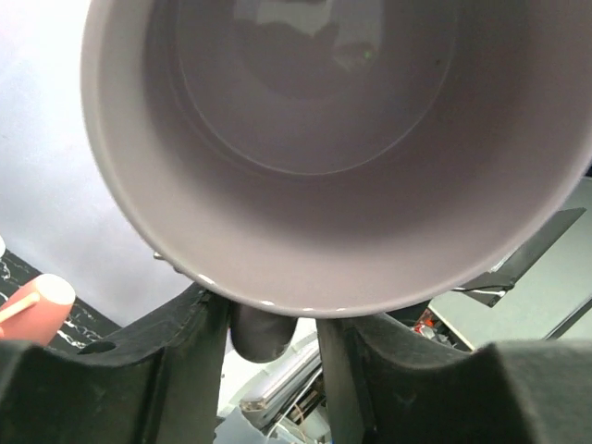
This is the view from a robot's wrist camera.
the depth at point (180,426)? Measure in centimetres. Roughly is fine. 7 cm.
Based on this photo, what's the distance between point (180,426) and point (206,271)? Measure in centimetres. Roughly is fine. 3 cm.
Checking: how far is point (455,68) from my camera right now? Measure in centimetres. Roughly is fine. 12 cm.
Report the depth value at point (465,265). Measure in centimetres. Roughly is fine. 8 cm.
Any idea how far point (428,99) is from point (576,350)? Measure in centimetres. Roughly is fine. 10 cm.
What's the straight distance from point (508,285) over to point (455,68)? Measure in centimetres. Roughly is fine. 68 cm.
